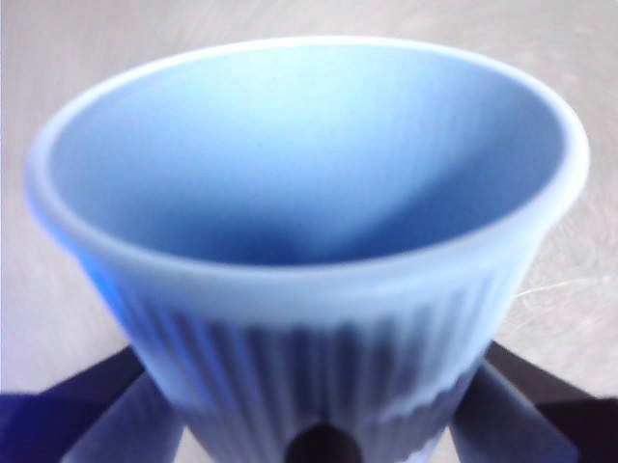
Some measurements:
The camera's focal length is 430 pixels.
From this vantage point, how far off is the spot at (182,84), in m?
0.095 m.
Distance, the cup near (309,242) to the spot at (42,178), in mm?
76 mm.
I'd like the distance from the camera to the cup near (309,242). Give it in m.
0.126 m.
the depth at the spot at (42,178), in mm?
61 mm.
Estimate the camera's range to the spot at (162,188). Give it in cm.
9.8 cm.
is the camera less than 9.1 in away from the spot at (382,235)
Yep.
